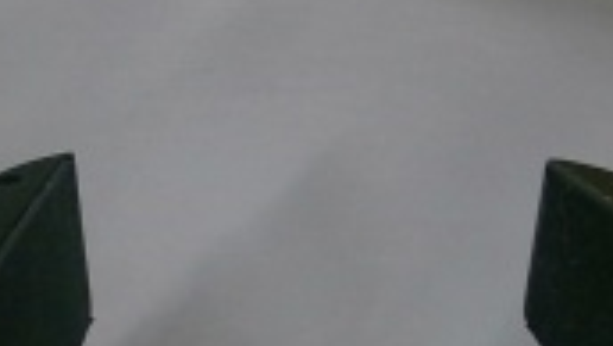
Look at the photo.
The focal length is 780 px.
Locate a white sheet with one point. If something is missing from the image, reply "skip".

(304, 37)

